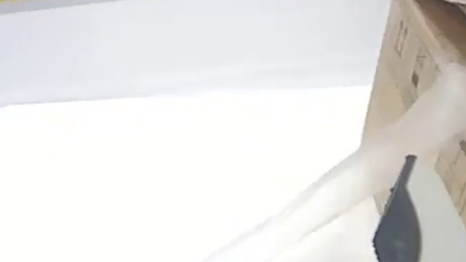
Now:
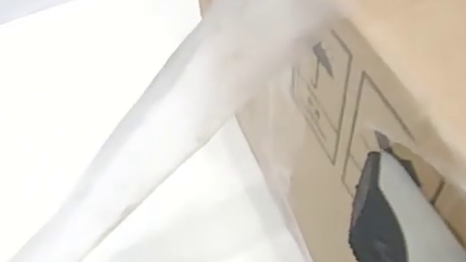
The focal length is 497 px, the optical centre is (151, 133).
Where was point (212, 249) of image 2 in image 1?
out of view
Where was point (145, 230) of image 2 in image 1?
out of view
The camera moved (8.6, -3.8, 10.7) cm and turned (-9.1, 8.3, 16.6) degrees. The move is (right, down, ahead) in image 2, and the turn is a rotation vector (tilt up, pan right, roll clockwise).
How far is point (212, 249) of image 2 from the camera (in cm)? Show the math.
Match in image 1: out of view, so can't triangulate
Depth ≈ 25.8 cm
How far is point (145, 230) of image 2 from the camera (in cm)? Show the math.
Match in image 1: out of view, so can't triangulate
Depth ≈ 27.3 cm
